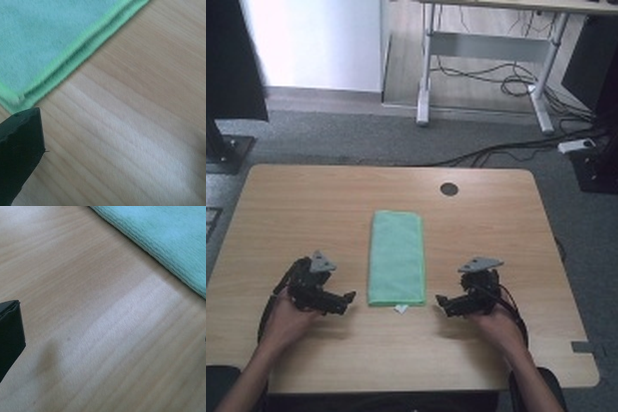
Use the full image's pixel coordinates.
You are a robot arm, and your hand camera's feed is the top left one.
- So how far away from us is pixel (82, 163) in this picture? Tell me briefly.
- Measured from the camera, pixel (82, 163) is 10.5 cm away.
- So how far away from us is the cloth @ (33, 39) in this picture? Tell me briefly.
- Measured from the camera, the cloth @ (33, 39) is 14.4 cm away.
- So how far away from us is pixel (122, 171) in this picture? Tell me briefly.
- Measured from the camera, pixel (122, 171) is 10.1 cm away.
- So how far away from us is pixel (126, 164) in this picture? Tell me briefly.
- Measured from the camera, pixel (126, 164) is 10.3 cm away.
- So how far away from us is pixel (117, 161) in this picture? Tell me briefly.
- Measured from the camera, pixel (117, 161) is 10.4 cm away.
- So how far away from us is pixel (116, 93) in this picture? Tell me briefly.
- Measured from the camera, pixel (116, 93) is 12.3 cm away.
